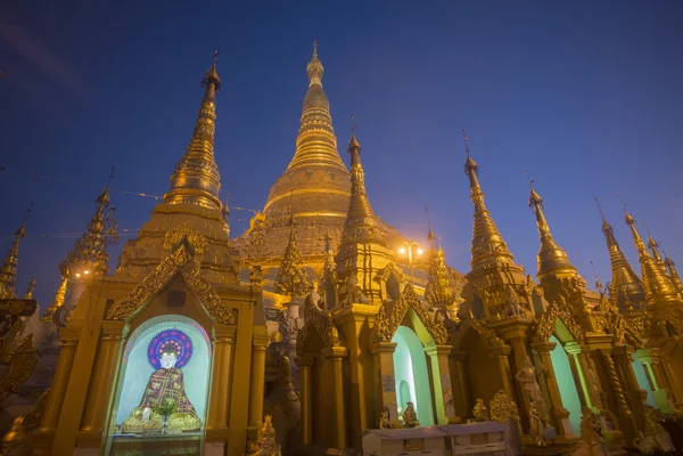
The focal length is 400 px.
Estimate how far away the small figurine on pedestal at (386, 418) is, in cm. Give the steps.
Opposite edges: (385, 406), (385, 428)
Actual size ≈ 38.2 cm
Apparent size = 428 - 406 = 22 px
Depth = focal length × actual size / apparent size = 400 × 38.2 / 22 = 694.5 cm
